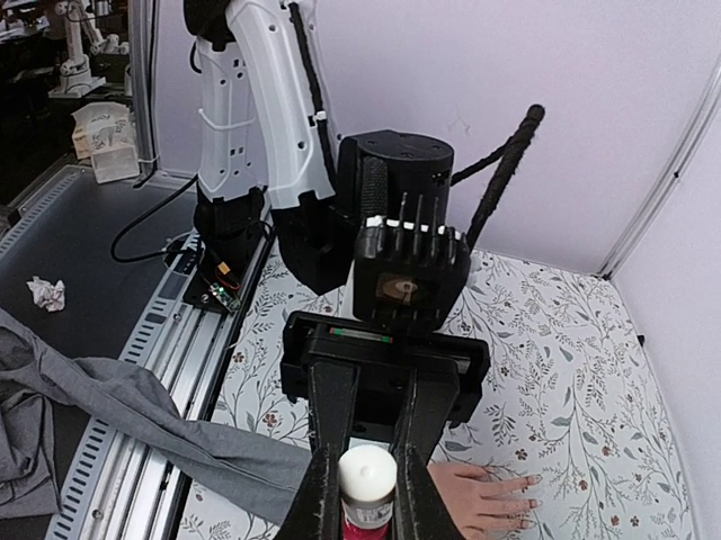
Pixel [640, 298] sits 65.4 cm from the camera.
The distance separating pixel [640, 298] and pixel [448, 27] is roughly 64.1 cm.
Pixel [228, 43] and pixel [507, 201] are 57.8 cm apart.
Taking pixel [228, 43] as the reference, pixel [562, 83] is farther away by 23.3 cm.
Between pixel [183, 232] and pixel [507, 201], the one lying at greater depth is pixel [507, 201].
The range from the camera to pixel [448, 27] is 50.0 cm.
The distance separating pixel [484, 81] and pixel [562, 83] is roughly 13.7 cm.
